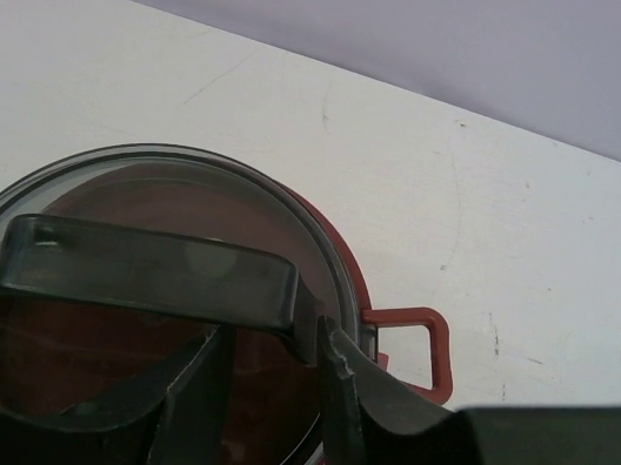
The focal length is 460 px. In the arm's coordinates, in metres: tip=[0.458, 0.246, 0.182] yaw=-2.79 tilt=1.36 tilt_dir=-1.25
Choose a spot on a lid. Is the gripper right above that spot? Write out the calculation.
Lid: pixel (40, 357)
Spot straight below the gripper: (273, 328)
Error right in the picture ≈ -0.073 m
Error up in the picture ≈ -0.010 m
Picture right, in the arm's axes = (cos(yaw), sin(yaw)) = (cos(-2.79), sin(-2.79)) = (-0.939, -0.344)
Picture up, in the arm's axes = (-sin(yaw), cos(yaw)) = (0.344, -0.939)
Move = error right × picture right + error up × picture up = -0.073 × (-0.939, -0.344) + (-0.010) × (0.344, -0.939) = (0.065, 0.035) m
New position = tip + move = (0.458, 0.246) + (0.065, 0.035) = (0.523, 0.281) m
Length of the move = √(0.065² + 0.035²) = 0.074 m
Lined up (within 0.02 m)? 0.074 ≥ 0.02, so no
